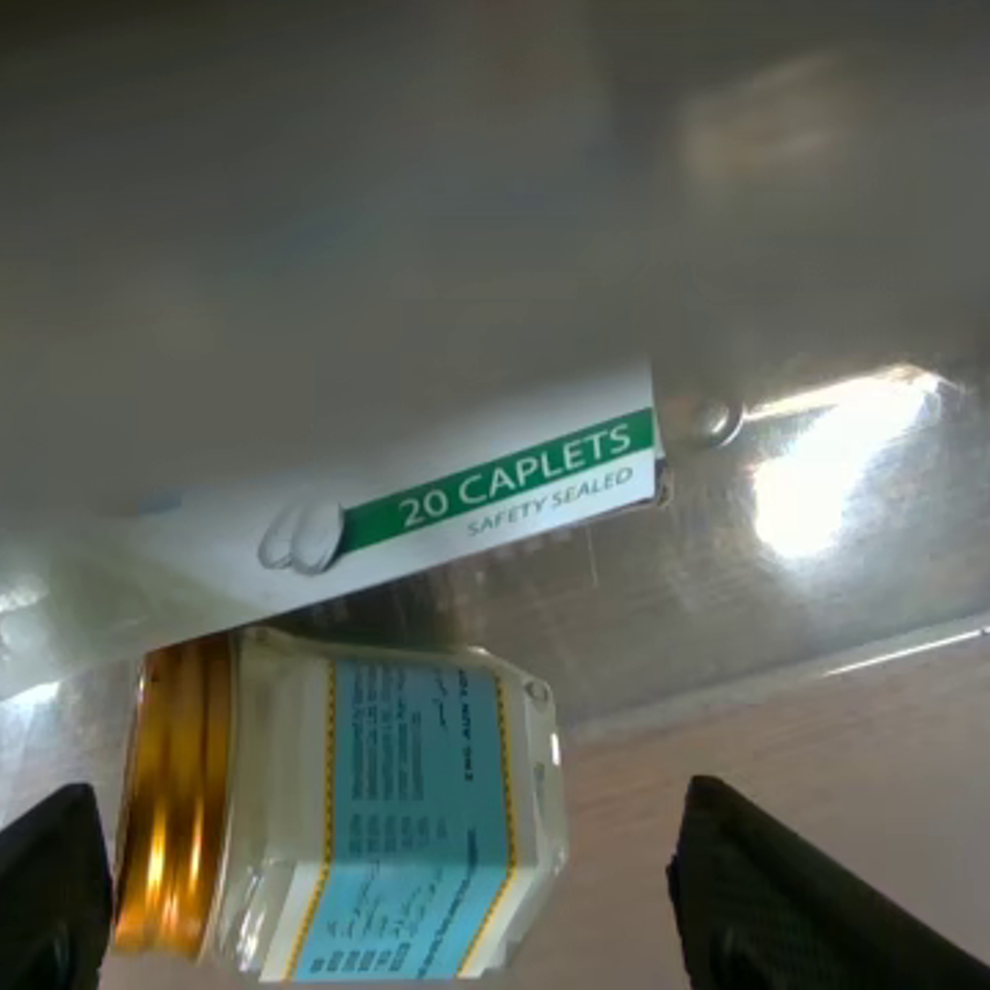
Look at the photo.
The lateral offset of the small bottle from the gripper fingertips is 6mm left.
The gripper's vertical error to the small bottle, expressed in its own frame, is 4mm down.
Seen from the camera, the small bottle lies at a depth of 98mm.
